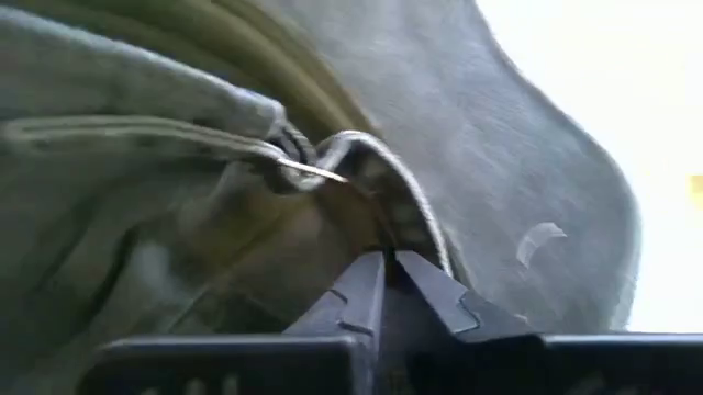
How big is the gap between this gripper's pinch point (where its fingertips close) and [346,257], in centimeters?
1.7

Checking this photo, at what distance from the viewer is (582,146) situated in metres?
0.16

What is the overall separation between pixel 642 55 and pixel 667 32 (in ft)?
0.10

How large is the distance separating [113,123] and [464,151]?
0.390ft

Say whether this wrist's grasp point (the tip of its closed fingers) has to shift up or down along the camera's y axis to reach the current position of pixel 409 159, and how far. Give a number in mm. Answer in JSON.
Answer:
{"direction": "up", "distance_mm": 34}

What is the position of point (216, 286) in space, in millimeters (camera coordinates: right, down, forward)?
(-43, 26, 107)

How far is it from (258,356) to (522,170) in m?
0.14

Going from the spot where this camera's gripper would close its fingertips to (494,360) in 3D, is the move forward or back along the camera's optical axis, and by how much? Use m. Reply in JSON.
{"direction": "back", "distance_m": 0.063}

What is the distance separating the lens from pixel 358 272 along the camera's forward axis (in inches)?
3.29

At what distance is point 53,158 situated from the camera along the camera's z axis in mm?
89

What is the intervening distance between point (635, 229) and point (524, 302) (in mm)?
65

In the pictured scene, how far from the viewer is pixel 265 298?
110 mm

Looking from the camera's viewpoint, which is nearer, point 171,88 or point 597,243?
point 171,88

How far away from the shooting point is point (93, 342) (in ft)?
0.32

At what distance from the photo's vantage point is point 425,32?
14.8cm

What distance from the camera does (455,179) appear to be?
142 mm

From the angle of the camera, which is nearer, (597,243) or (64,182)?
(64,182)

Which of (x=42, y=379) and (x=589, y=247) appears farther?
(x=589, y=247)

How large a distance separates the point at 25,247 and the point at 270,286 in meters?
0.06

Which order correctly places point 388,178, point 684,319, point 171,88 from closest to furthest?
point 171,88 → point 388,178 → point 684,319

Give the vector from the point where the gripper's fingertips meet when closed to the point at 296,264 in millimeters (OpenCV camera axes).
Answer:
(-31, 2, 5)

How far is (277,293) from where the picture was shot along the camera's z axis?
0.366 feet

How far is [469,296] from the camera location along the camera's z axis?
2.83 inches

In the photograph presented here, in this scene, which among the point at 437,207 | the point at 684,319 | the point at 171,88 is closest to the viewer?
the point at 171,88

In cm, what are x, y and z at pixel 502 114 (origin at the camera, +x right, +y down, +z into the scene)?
(6.2, -3.7, 15.3)

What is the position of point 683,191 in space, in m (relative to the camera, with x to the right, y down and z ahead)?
(0.167, -0.004, 0.181)

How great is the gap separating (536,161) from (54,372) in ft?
0.59
